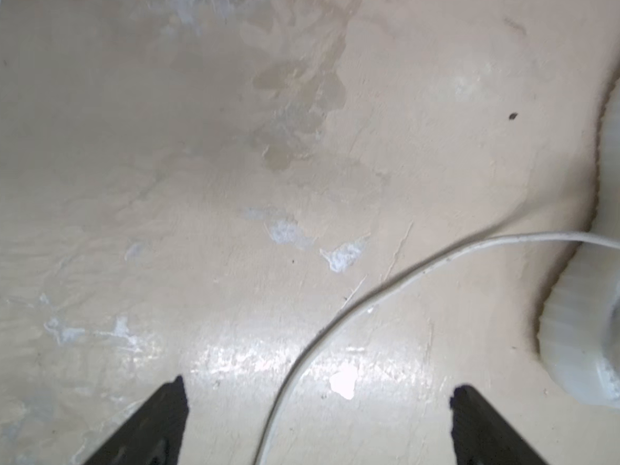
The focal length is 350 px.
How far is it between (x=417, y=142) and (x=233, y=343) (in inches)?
5.73

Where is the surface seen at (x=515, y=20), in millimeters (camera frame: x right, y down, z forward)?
(123, -119, 199)

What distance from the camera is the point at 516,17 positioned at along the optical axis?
199 mm

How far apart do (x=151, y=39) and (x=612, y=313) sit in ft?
0.91

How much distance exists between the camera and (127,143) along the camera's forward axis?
167mm

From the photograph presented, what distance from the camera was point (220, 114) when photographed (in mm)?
174

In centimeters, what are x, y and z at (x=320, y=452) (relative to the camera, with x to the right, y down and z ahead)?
(0.6, 11.9, 21.5)

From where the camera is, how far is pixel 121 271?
0.18m

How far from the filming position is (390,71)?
0.19 m

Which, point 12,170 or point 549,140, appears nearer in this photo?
point 12,170

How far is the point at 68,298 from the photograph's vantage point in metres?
0.17

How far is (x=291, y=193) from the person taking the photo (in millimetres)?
187

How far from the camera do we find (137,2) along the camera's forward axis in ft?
0.52

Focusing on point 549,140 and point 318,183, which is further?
point 549,140

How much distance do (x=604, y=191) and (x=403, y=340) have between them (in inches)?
6.33

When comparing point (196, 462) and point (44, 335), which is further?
point (196, 462)

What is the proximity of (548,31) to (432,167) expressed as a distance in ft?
0.36
